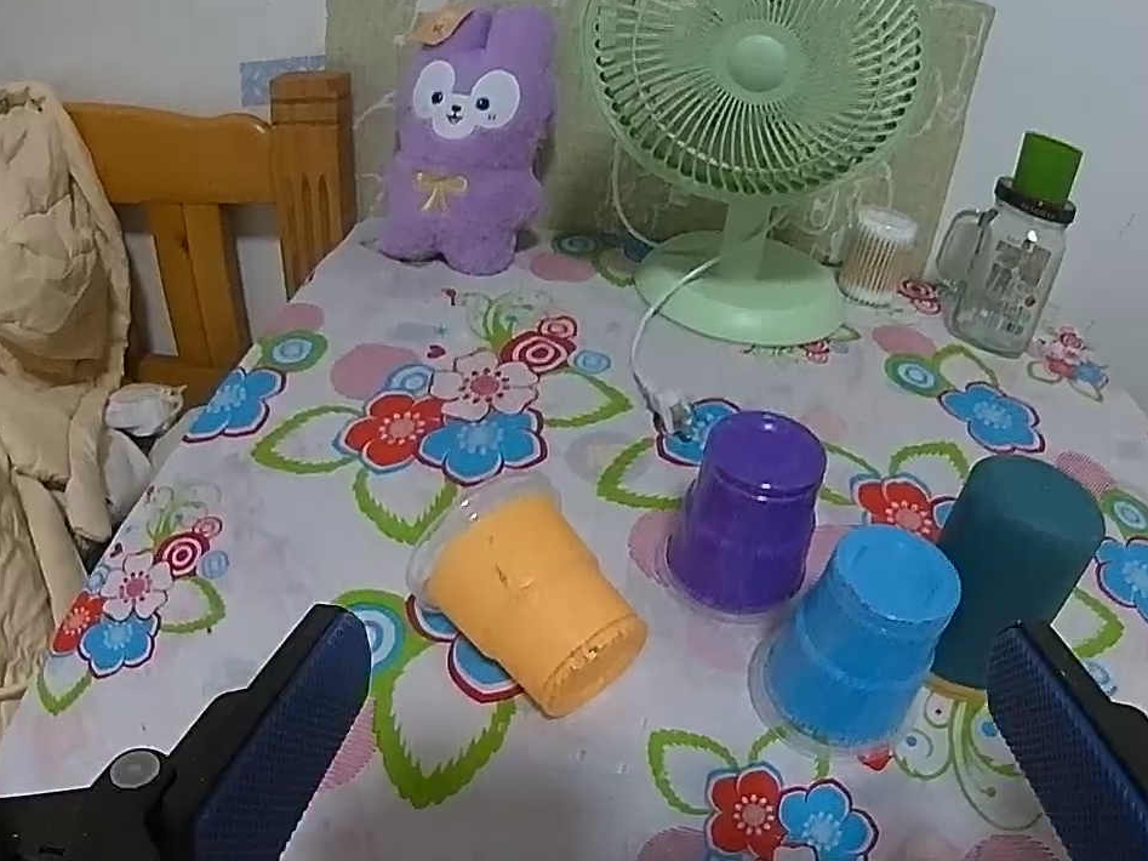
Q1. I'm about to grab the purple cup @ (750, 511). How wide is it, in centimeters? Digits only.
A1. 5.8

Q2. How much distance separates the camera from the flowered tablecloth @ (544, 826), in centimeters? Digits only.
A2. 24.2

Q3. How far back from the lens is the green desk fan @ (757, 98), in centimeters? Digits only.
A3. 41.5

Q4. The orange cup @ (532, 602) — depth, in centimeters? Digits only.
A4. 26.7

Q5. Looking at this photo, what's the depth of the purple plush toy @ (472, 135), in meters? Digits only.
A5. 0.539

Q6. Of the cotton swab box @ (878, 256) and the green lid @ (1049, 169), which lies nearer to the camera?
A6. green lid

